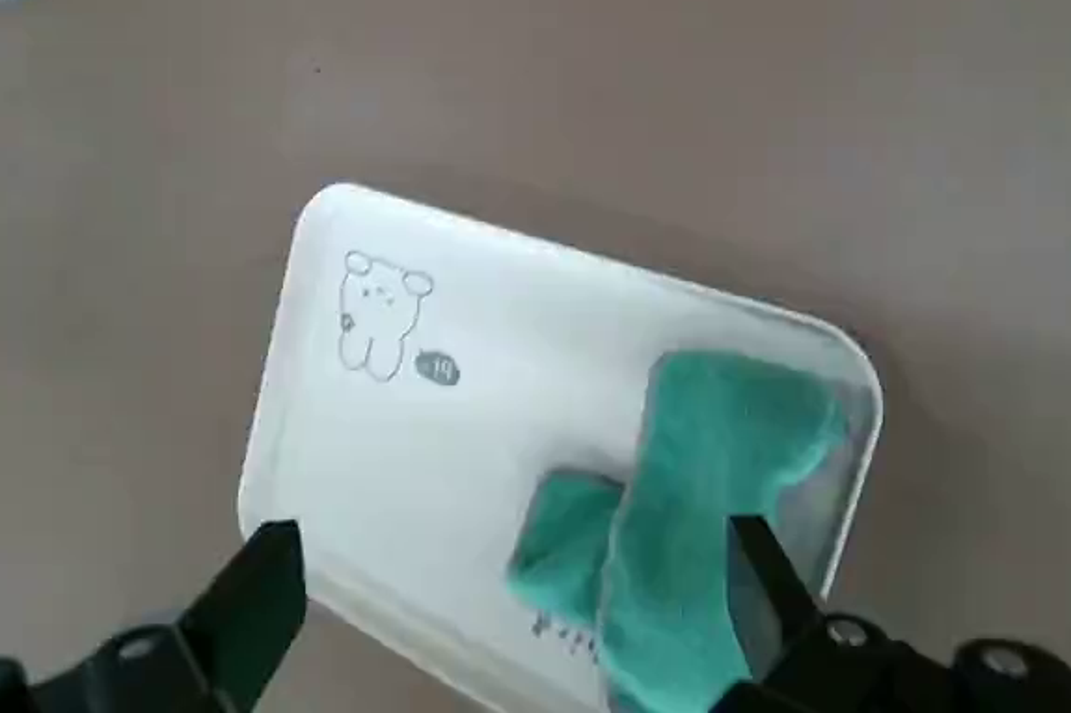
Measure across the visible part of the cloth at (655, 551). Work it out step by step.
Real size ≈ 14.8 cm
Edge pixels: (607, 677), (732, 353)
Apparent size = √((732 − 607)² + (677 − 353)²) = 347 px
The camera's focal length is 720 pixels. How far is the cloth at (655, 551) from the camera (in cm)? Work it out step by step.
Depth = focal length × real size ÷ apparent size = 720 × 14.8 ÷ 347 = 30.7 cm
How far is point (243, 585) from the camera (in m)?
0.112
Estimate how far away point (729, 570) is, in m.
0.133
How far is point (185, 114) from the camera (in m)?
0.458
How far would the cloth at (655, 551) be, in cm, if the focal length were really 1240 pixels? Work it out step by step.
Depth = focal length × real size ÷ apparent size = 1240 × 14.8 ÷ 347 = 52.9 cm
